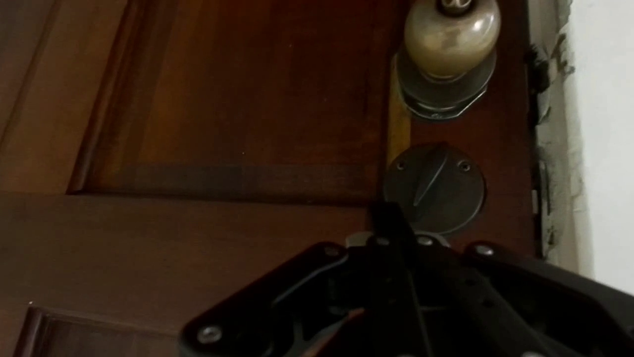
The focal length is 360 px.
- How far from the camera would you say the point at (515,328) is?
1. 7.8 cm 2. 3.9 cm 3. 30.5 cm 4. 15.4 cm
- 1
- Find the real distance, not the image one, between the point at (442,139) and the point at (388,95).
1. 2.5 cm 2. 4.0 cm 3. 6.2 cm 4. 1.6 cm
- 3
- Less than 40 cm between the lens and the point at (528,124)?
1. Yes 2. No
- 1
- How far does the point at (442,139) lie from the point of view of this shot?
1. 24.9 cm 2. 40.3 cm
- 1
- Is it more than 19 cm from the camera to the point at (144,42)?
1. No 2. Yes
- 2
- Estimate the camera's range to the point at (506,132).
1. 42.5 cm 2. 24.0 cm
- 2
